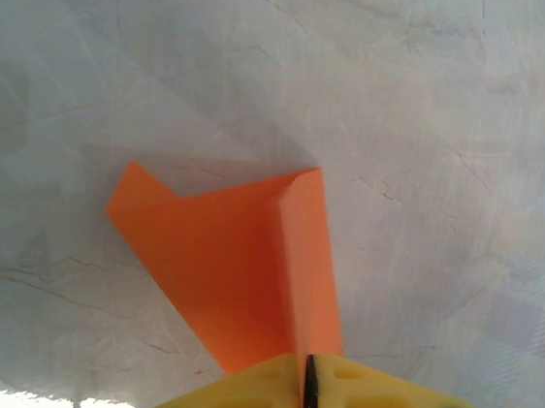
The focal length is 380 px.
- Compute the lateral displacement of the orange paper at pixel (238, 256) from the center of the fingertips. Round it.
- Left: 2 cm
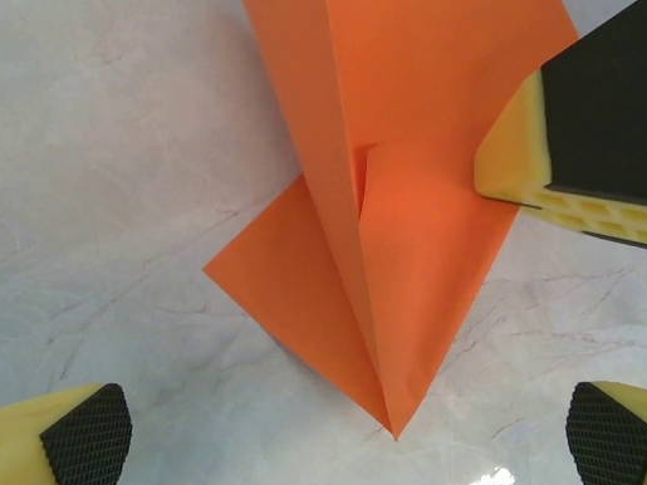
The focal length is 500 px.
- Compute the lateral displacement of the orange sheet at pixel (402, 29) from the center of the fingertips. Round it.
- Right: 2 cm
